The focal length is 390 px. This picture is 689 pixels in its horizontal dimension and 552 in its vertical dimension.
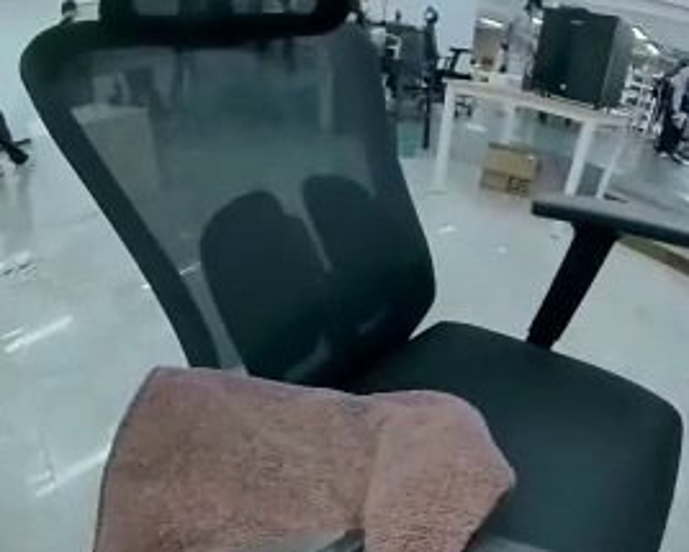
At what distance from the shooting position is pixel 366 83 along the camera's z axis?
2.136 ft

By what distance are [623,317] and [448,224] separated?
3.698ft

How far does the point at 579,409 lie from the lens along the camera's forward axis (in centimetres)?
47.1

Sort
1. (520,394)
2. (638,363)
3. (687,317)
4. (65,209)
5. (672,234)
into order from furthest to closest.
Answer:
(65,209), (687,317), (638,363), (520,394), (672,234)

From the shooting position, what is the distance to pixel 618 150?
8.263ft

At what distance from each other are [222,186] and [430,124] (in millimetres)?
4290

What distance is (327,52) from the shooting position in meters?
0.609

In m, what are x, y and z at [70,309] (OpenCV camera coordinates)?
(-1.192, 0.108, 1.536)

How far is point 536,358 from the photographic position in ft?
1.886

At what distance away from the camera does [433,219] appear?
93.09 inches

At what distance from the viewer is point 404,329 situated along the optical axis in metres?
0.698

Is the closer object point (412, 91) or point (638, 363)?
point (638, 363)

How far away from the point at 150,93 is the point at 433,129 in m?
4.276

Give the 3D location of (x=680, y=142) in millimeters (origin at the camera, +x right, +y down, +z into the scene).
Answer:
(4581, -2081, 4292)

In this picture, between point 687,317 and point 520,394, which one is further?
point 687,317

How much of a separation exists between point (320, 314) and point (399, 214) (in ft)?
0.768

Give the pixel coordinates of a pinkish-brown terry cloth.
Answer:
(294, 473)

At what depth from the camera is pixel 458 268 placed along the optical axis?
1.849m
